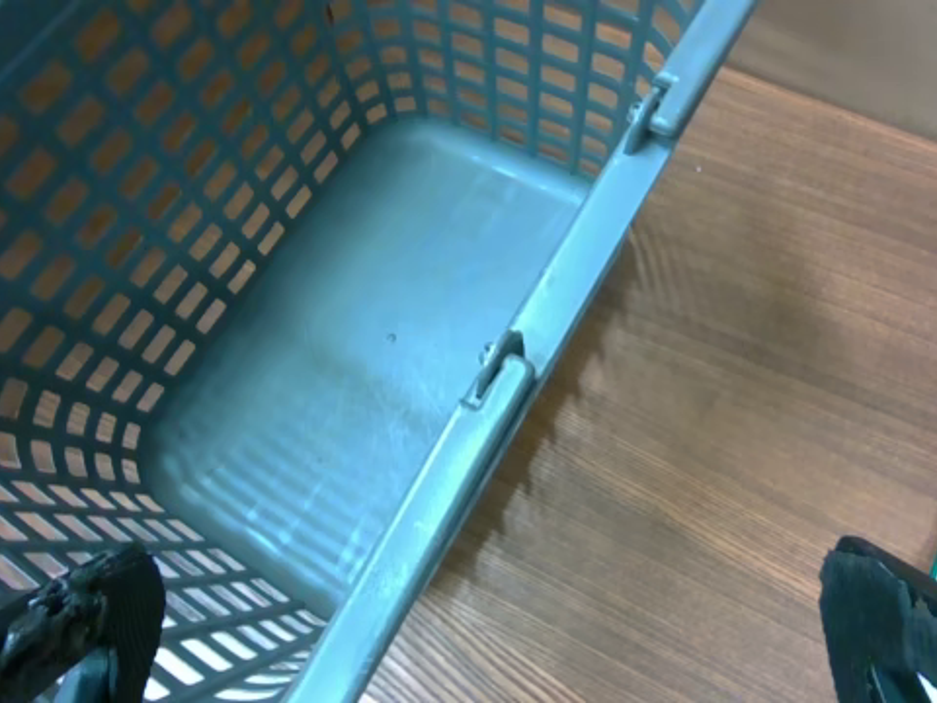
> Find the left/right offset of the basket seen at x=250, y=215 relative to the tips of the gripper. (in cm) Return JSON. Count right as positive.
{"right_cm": -17.3}
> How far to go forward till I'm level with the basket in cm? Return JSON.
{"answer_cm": 37.4}
